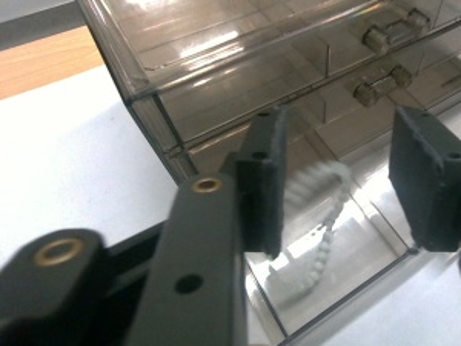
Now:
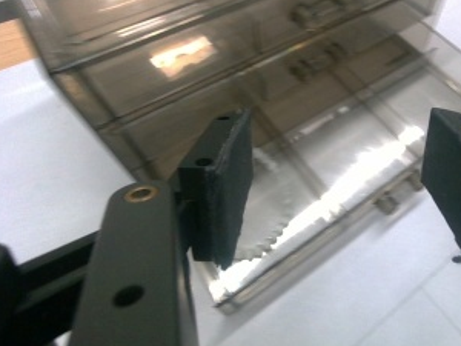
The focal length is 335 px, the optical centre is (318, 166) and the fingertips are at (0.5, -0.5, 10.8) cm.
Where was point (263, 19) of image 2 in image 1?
[333, 43]
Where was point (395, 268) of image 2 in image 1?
[458, 309]
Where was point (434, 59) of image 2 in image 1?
out of view
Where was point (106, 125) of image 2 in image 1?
[173, 149]
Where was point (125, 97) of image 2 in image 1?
[192, 123]
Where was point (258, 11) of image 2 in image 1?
[330, 35]
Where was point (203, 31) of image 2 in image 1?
[275, 56]
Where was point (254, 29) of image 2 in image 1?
[323, 53]
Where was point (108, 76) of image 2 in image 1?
[179, 102]
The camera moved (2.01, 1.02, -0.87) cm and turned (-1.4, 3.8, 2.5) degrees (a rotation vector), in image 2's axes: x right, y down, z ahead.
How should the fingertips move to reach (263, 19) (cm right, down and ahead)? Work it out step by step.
Same point in image 1: (333, 43)
Lens distortion: small
Without the rotation = (333, 43) rotated by (1.4, -3.8, -2.5) degrees = (305, 34)
Parallax in x = 305 − 263 = 42 px
Pixels from centre = 305 − 318 = -13 px
Depth = (focal length × move right − pixels from centre × move ahead) ÷ parallax = (335 × 2.01 − (-13) × (-0.87)) ÷ 42 = (673.35 − 11.31) ÷ 42 = 662.04 ÷ 42 = 15.8 cm
Right of the camera = (x − centre x) × depth ÷ focal length = (263 − 318) × 15.8 ÷ 335 = -2.6 cm
Down from the camera = (y − centre y) × depth ÷ focal length = (19 − 166) × 15.8 ÷ 335 = -6.9 cm
Offset = (right, down, depth) − fingertips = (-2.6, -6.9, 15.8) − (0.5, -0.5, 10.8) = (-3.1, -6.4, 5.0) cm
Between the fingers? no
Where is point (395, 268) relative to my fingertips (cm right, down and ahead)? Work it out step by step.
Same point in image 1: (458, 309)
Lens distortion: small
Without the rotation = (458, 309) rotated by (1.4, -3.8, -2.5) degrees = (437, 290)
Parallax in x = 437 − 395 = 42 px
Pixels from centre = 437 − 318 = 119 px
Depth = (focal length × move right − pixels from centre × move ahead) ÷ parallax = (335 × 2.01 − 119 × (-0.87)) ÷ 42 = (673.35 − (-103.53)) ÷ 42 = 776.88 ÷ 42 = 18.5 cm
Right of the camera = (x − centre x) × depth ÷ focal length = (395 − 318) × 18.5 ÷ 335 = 4.3 cm
Down from the camera = (y − centre y) × depth ÷ focal length = (268 − 166) × 18.5 ÷ 335 = 5.6 cm
Offset = (right, down, depth) − fingertips = (4.3, 5.6, 18.5) − (0.5, -0.5, 10.8) = (3.8, 6.1, 7.7) cm
Between the fingers? no
